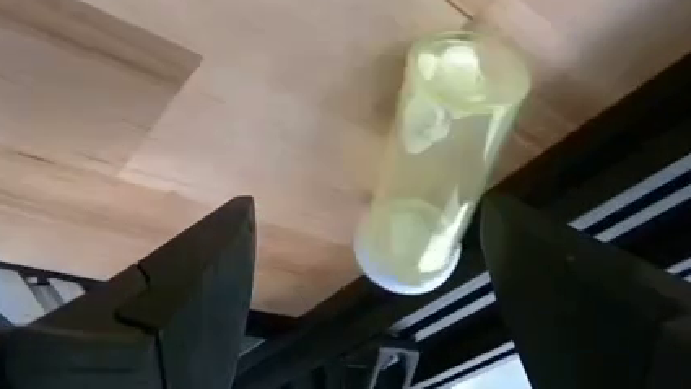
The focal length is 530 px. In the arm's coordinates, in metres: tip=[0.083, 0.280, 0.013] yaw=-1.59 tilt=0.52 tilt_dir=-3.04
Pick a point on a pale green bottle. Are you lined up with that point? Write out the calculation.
Pale green bottle: at (436, 158)
Spot straight below the gripper: (368, 139)
Offset right in the image ≈ 0.013 m
Offset up in the image ≈ 0.004 m
Image right, in the arm's axes = (cos(yaw), sin(yaw)) = (cos(-1.59), sin(-1.59)) = (-0.019, -1.000)
Image up, in the arm's axes = (-sin(yaw), cos(yaw)) = (1.000, -0.019)
Move = offset right × image right + offset up × image up = 0.013 × (-0.019, -1.000) + 0.004 × (1.000, -0.019) = (0.004, -0.013) m
Goal = tip + move = (0.083, 0.280) + (0.004, -0.013) = (0.087, 0.267) m
Length of the move = √(0.004² + (-0.013)²) = 0.014 m
Lined up (within 0.02 m)? 0.014 < 0.02, so yes
